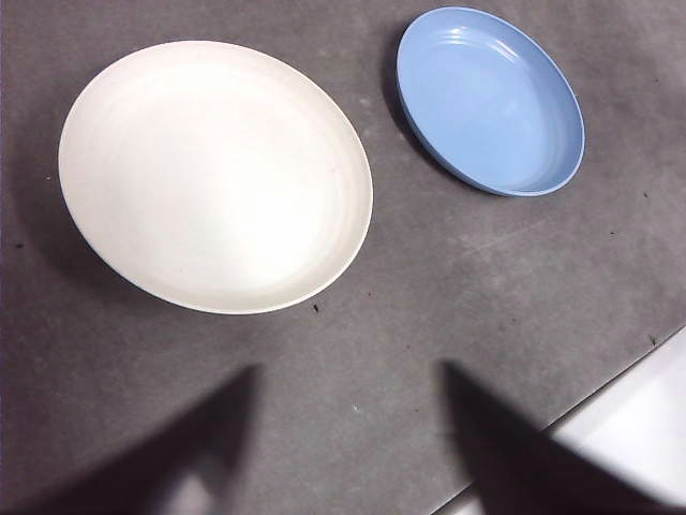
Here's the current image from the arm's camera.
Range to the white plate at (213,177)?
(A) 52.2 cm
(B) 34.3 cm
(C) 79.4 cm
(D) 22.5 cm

B

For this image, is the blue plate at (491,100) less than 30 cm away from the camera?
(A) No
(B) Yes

A

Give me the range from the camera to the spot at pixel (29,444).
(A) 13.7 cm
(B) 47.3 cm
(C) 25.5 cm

C

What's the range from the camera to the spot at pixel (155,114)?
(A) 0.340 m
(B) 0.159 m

A

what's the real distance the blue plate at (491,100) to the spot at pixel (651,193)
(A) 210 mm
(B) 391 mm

A

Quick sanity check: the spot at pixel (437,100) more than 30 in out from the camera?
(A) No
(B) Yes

A

